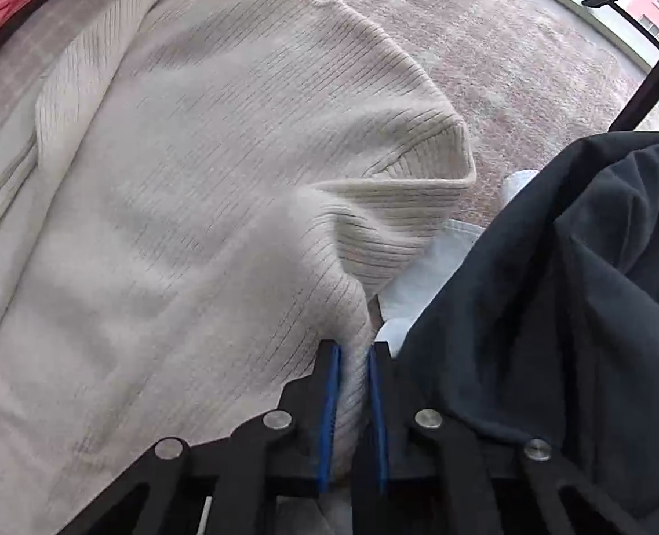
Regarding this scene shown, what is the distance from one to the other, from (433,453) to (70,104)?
9.67 inches

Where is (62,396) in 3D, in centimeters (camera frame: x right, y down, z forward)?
(-15.1, 7.3, 14.7)

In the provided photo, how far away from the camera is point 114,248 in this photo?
6.43 inches

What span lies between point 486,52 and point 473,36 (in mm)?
17

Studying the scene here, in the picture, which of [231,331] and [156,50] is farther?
[156,50]

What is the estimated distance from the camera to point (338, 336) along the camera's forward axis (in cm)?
11.7

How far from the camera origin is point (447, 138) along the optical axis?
0.147 metres

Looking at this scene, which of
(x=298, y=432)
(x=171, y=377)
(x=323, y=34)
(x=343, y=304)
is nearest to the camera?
(x=298, y=432)

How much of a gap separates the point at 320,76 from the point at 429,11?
0.121m

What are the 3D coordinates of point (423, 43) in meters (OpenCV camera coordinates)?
(0.062, -0.152, 0.200)

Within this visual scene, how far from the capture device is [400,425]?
0.249ft

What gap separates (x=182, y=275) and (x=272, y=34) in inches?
6.02

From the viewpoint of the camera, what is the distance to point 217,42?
0.610ft

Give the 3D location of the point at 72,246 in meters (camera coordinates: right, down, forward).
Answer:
(-0.146, -0.010, 0.162)

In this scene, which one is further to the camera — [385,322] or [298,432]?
[385,322]

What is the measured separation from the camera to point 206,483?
0.214ft

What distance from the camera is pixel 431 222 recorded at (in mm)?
151

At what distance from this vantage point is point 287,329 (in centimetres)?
12.7

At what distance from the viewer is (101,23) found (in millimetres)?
162

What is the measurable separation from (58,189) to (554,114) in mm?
326

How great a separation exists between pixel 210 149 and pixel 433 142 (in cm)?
11.2

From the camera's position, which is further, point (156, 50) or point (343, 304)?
point (156, 50)

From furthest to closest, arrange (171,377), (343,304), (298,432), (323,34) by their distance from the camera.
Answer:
(323,34), (171,377), (343,304), (298,432)
